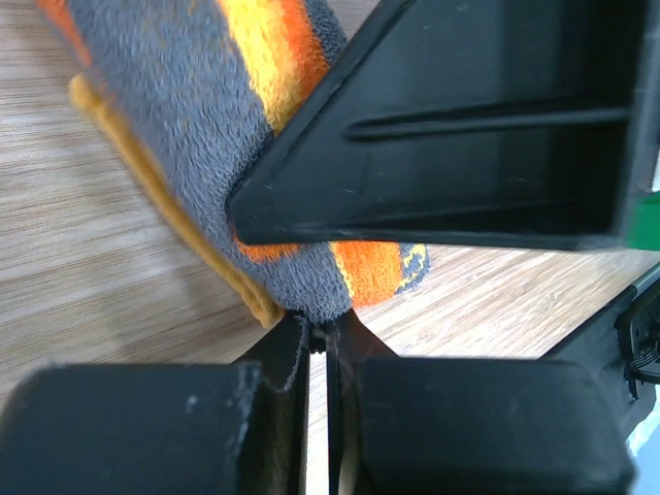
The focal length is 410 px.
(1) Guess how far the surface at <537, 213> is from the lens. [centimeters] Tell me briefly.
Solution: 8.1 centimeters or so.
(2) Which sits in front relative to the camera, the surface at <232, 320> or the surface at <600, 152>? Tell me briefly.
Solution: The surface at <600, 152>, by the look of it.
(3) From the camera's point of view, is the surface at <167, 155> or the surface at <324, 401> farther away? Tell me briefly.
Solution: The surface at <324, 401> is farther.
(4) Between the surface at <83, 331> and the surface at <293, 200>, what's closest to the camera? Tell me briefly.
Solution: The surface at <293, 200>.
